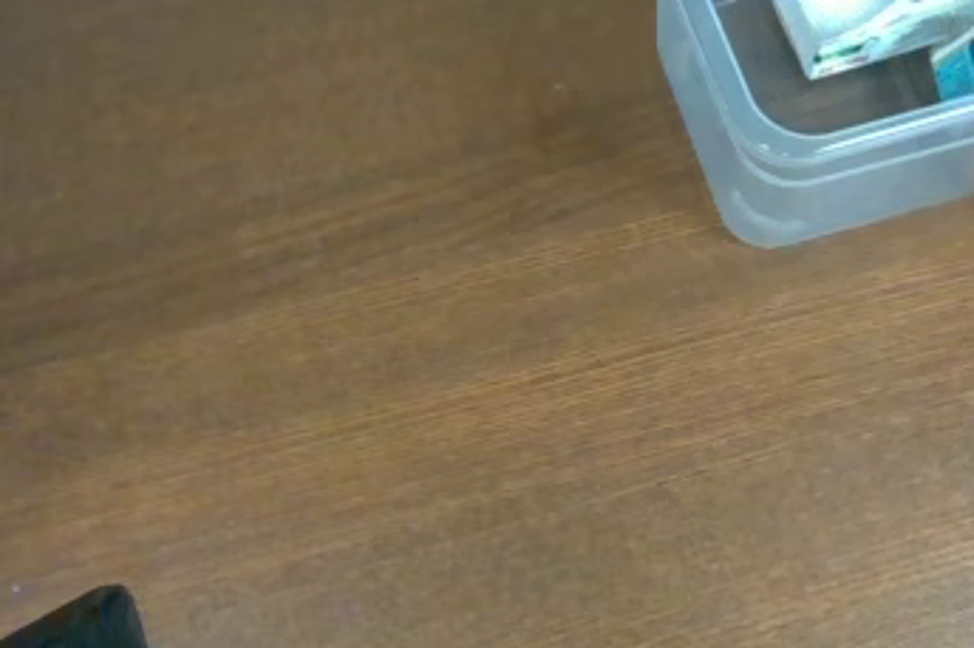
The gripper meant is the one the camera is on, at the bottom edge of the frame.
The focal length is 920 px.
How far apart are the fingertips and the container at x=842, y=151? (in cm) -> about 21.2 centimeters
